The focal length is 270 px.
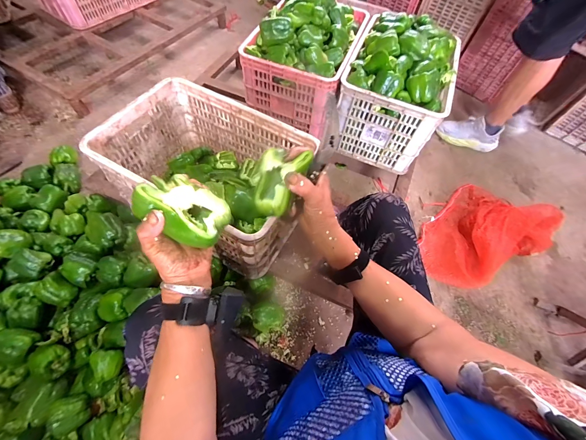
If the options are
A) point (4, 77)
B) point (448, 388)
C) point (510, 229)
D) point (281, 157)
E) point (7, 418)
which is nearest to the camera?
point (448, 388)

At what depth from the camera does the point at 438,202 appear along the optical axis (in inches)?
42.73

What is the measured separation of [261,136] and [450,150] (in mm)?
843

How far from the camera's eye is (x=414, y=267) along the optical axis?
518mm

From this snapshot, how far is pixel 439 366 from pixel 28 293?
103.0cm

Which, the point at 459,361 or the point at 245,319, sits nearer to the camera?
the point at 459,361

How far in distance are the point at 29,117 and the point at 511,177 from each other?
209.3 centimetres

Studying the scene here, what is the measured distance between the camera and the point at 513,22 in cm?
100.8

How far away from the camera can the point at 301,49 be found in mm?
874

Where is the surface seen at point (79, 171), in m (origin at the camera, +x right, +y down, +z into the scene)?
(-0.841, -0.192, 1.083)

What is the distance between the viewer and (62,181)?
100.7cm

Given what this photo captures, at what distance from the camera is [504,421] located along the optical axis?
21.6 cm

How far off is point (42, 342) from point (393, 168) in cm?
118.3

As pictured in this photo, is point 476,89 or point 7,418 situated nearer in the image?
point 7,418

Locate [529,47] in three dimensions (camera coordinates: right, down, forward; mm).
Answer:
(694, -506, 803)

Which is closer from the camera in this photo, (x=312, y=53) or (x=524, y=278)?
(x=312, y=53)

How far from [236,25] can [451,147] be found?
133.5 centimetres

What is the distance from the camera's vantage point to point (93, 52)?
139.9 centimetres

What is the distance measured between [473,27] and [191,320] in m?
1.476

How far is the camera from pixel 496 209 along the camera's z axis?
36.61 inches

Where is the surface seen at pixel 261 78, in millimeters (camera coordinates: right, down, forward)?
(-108, -479, 930)

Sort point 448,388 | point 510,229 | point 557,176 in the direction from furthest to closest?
point 557,176
point 510,229
point 448,388

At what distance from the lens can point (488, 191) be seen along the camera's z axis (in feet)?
3.572
